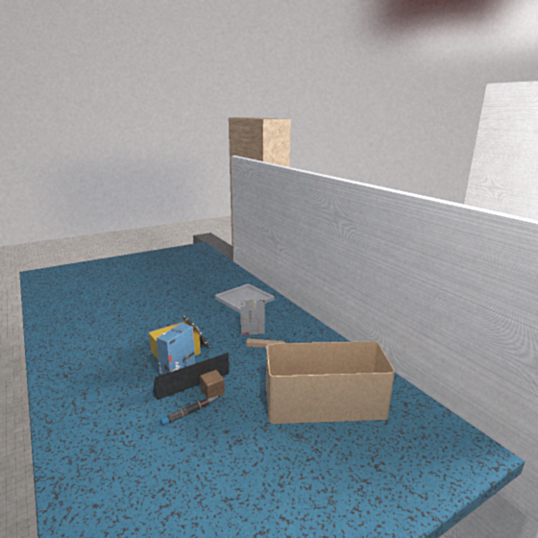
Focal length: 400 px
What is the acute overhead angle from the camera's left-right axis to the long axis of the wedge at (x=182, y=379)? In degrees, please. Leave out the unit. 33
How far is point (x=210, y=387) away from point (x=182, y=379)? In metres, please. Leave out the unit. 0.063
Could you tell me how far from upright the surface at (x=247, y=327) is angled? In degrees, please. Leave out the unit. 0
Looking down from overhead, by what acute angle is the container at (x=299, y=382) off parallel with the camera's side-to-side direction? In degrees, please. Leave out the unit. 3
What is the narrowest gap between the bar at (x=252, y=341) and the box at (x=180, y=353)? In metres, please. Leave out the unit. 0.128
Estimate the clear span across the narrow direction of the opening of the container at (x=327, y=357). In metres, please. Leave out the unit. 0.096
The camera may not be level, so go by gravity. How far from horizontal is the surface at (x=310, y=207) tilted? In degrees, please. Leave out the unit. 90
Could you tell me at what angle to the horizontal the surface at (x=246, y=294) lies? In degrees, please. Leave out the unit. 0
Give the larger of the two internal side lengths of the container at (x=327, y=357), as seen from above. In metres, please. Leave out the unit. 0.209
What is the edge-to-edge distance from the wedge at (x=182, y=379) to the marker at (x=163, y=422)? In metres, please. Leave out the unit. 0.054
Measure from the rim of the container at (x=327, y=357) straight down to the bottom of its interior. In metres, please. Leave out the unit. 0.097
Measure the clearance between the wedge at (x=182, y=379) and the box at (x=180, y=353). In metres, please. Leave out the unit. 0.009
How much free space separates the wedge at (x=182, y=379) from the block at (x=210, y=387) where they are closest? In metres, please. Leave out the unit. 0.017
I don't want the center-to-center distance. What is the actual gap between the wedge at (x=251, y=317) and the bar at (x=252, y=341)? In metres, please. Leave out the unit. 0.035
